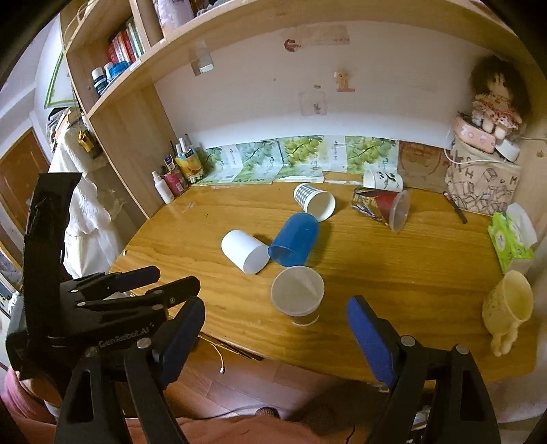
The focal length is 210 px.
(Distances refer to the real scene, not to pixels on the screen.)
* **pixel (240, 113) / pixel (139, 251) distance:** 52.9 cm
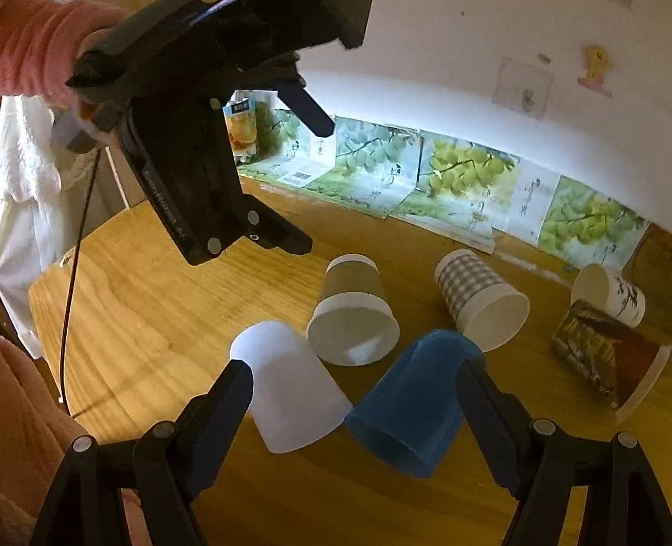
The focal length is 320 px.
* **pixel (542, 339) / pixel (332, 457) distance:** 23.5 cm
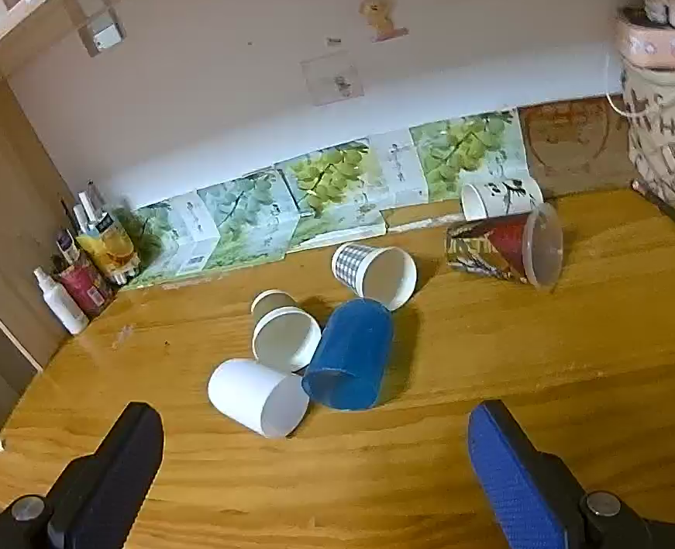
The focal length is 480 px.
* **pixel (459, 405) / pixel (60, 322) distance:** 68.4 cm
